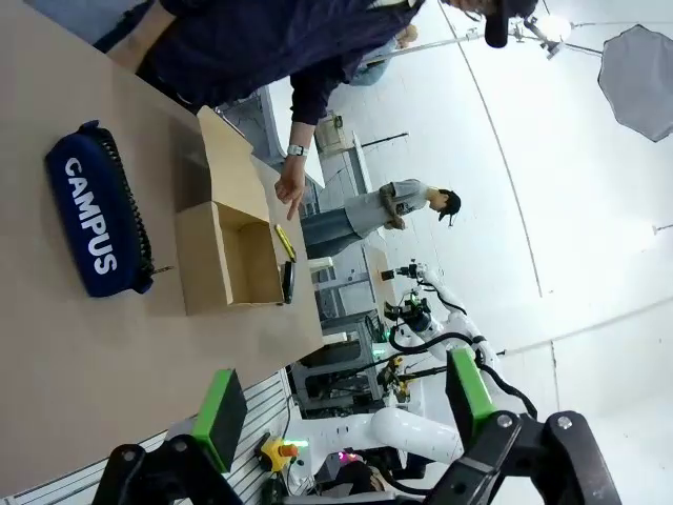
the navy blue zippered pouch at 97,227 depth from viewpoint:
0.39 meters
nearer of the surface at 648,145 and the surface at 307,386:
the surface at 307,386
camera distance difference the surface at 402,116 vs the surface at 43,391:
4.08 meters
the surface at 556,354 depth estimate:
3.67 meters
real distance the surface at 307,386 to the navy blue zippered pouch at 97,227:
2.65 meters
